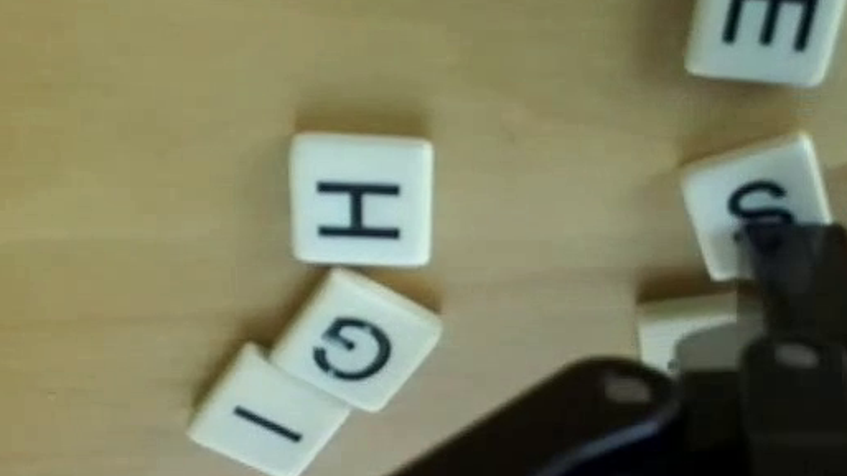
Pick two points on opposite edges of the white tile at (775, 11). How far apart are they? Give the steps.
Real size: about 1.9 cm
Edges: (695, 0), (840, 21)
Size in the image = sqrt((840 - 695)^2 + (21 - 0)^2) = 147 px
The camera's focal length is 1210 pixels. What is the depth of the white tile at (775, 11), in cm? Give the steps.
Distance from the camera = focal length * real size / size in the image = 1210 * 1.9 / 147 = 15.6 cm
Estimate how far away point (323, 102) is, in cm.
16.0
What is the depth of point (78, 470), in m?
0.19
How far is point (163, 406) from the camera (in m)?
0.18
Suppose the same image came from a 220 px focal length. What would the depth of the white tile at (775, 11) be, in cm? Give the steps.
Distance from the camera = focal length * real size / size in the image = 220 * 1.9 / 147 = 2.8 cm
